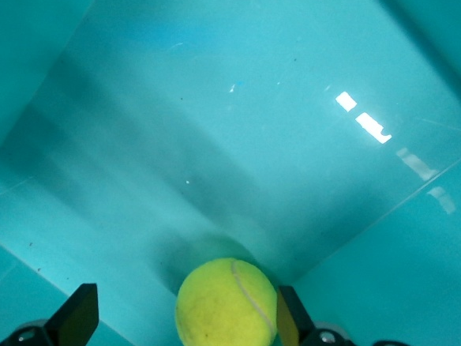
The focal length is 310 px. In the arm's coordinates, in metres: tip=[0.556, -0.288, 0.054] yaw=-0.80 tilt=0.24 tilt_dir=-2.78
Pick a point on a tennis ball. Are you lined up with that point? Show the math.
Tennis ball: pixel (226, 313)
Spot straight below the gripper: (201, 242)
Error right in the picture ~ 0.019 m
Error up in the picture ~ -0.019 m
Picture right, in the arm's axes = (cos(yaw), sin(yaw)) = (cos(-0.80), sin(-0.80)) = (0.697, -0.717)
Picture up, in the arm's axes = (-sin(yaw), cos(yaw)) = (0.717, 0.697)
Move = error right * picture right + error up * picture up = 0.019 * (0.697, -0.717) + (-0.019) * (0.717, 0.697) = (0.000, -0.027) m
New position = tip + move = (0.556, -0.288) + (0.000, -0.027) = (0.556, -0.315) m
Length of the move = sqrt(0.000**2 + (-0.027)**2) = 0.027 m
Lined up (within 0.02 m)? 0.027 >= 0.02, so no
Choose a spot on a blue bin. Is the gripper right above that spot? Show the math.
Blue bin: pixel (193, 125)
Spot straight below the gripper: (201, 242)
Error right in the picture ~ -0.003 m
Error up in the picture ~ 0.082 m
Picture right, in the arm's axes = (cos(yaw), sin(yaw)) = (cos(-0.80), sin(-0.80)) = (0.697, -0.717)
Picture up, in the arm's axes = (-sin(yaw), cos(yaw)) = (0.717, 0.697)
Move = error right * picture right + error up * picture up = -0.003 * (0.697, -0.717) + 0.082 * (0.717, 0.697) = (0.057, 0.059) m
New position = tip + move = (0.556, -0.288) + (0.057, 0.059) = (0.613, -0.229) m
Length of the move = sqrt(0.057**2 + 0.059**2) = 0.082 m
Lined up (within 0.02 m)? 0.082 >= 0.02, so no
